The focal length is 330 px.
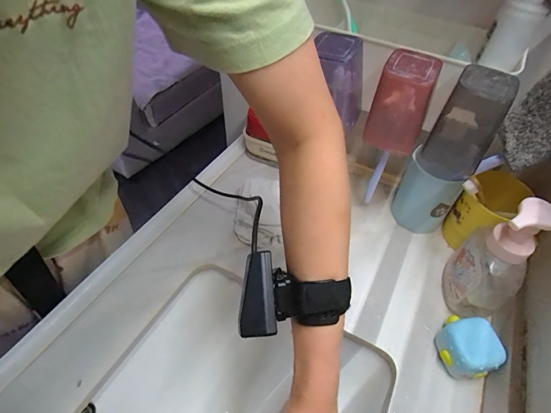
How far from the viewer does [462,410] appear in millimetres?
330

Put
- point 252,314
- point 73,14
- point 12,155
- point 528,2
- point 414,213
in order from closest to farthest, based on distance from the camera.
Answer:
point 73,14
point 12,155
point 252,314
point 528,2
point 414,213

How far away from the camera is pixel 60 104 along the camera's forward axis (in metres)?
0.204

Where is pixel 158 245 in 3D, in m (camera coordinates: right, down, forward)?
(-0.158, 0.053, 0.471)

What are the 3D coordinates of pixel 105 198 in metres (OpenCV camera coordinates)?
(-0.205, -0.010, 0.425)

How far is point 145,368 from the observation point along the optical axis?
1.394 feet

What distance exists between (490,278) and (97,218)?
457 mm

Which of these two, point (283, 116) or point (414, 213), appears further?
point (414, 213)

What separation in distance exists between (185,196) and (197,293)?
0.157 metres

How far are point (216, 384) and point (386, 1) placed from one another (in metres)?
0.551

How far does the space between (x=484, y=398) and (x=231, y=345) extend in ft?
1.024

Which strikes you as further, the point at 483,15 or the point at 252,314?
the point at 483,15

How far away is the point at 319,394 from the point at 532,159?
0.302 m

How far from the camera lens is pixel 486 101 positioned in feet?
0.976

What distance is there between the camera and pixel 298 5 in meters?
0.214

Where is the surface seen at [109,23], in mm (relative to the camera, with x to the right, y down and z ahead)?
(-87, -96, 184)

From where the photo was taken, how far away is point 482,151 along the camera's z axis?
1.154 ft

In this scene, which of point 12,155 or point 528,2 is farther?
point 528,2

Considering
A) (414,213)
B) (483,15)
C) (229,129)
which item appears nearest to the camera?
(483,15)

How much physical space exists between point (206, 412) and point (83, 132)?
15.20 inches

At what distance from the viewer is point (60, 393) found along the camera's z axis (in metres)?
0.350

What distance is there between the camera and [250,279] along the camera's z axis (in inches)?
11.21

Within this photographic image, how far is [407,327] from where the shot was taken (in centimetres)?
39.5
